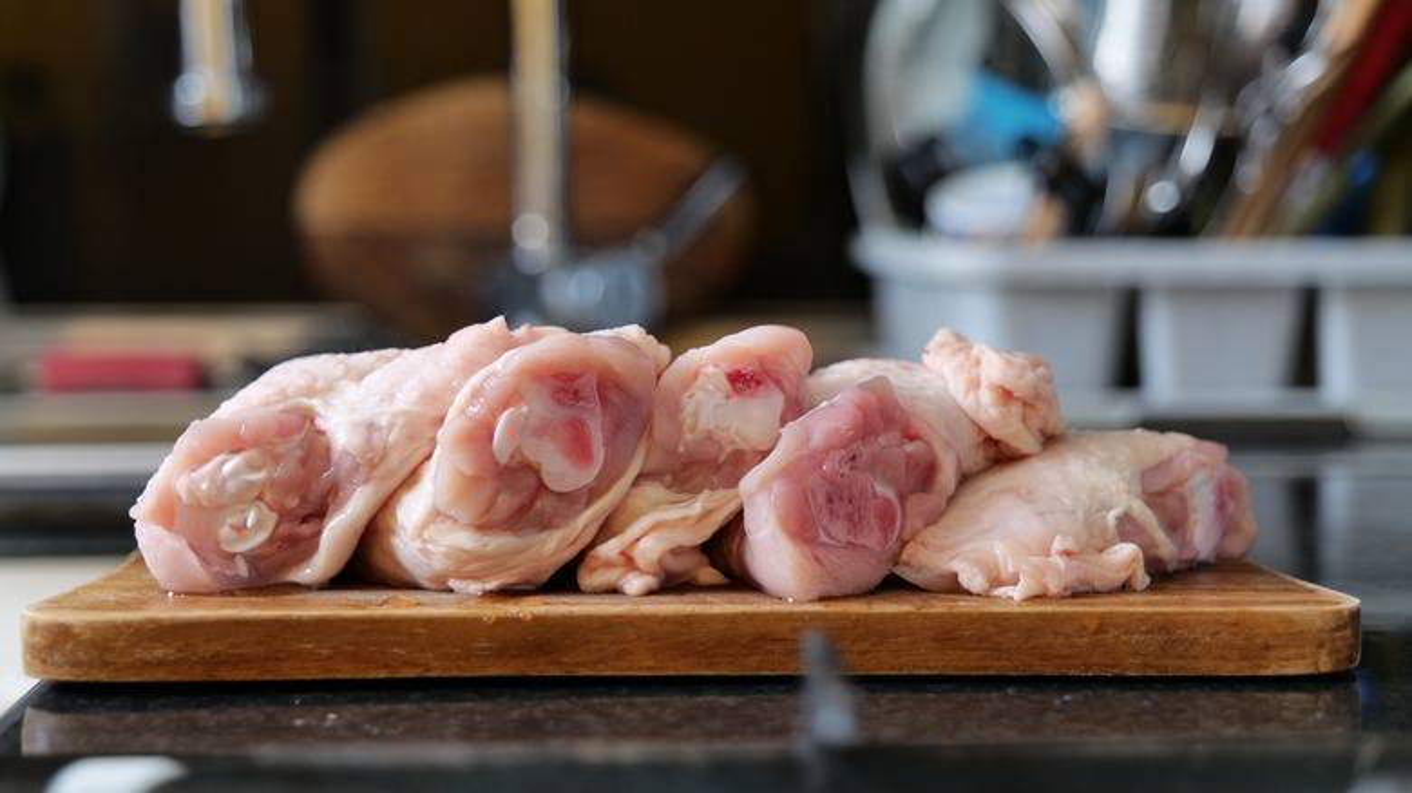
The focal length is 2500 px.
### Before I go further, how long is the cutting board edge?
~312 mm.

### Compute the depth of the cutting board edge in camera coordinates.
~590 mm.

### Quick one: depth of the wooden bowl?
~1365 mm.

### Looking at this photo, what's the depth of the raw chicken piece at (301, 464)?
~609 mm.

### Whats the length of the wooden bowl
~249 mm.

